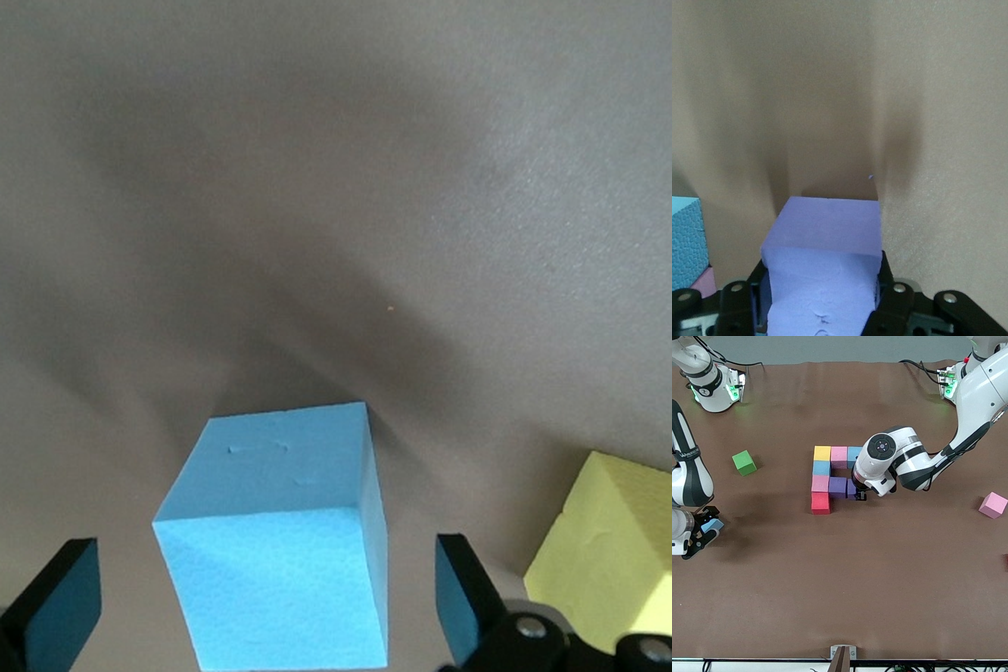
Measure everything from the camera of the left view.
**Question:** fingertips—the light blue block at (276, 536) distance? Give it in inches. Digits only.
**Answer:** 0.3

